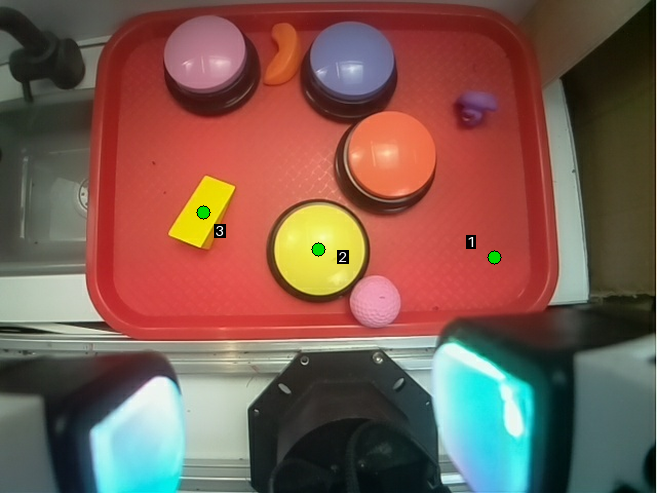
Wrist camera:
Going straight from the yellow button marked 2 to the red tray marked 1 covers 16.1 centimeters.
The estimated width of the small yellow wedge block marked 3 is 3.3 centimeters.
